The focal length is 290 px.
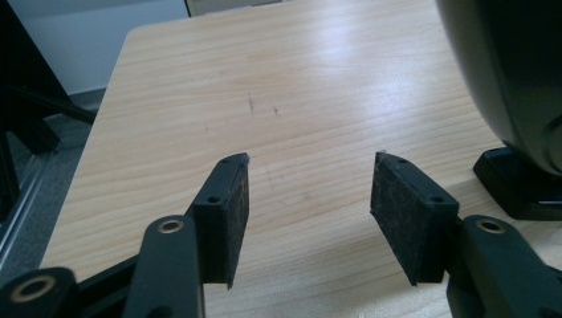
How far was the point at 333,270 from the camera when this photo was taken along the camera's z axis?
0.509 feet

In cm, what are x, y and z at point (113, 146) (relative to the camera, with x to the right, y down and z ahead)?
(-14.6, -1.1, 24.8)

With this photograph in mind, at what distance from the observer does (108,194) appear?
20.9 cm

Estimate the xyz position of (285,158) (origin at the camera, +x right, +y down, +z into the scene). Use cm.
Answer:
(0.3, 0.0, 21.9)

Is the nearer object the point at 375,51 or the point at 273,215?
the point at 273,215

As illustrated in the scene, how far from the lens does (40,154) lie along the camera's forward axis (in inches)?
46.90

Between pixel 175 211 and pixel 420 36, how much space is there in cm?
34.1

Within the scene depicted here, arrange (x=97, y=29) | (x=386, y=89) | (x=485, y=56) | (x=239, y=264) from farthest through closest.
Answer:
1. (x=97, y=29)
2. (x=386, y=89)
3. (x=239, y=264)
4. (x=485, y=56)

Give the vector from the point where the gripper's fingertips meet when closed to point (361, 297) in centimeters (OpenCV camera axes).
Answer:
(3.1, 6.2, 3.1)

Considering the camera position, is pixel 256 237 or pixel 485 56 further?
pixel 256 237

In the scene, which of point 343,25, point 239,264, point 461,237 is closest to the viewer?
point 461,237

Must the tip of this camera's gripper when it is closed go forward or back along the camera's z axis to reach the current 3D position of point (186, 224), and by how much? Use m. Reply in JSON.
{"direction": "back", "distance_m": 0.044}

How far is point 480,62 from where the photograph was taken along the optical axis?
10.6cm

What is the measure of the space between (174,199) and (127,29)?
1.352 m

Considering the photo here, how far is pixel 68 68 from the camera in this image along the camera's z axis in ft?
4.264

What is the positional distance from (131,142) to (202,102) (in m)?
0.074

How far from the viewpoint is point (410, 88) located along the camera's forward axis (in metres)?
0.271

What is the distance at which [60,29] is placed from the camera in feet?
3.911

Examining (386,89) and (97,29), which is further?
(97,29)

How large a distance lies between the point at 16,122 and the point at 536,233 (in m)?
1.472

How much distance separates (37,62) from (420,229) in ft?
4.555

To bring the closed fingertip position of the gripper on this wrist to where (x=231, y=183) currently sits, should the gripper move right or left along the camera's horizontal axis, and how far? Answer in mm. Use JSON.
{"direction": "left", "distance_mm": 25}

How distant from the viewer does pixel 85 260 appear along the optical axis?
0.173 metres

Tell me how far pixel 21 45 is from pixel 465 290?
138.4 cm

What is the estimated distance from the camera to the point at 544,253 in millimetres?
152

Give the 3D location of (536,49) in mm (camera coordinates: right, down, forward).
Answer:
(85, -36, 95)

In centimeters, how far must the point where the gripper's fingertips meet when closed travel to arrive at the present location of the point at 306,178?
9.0
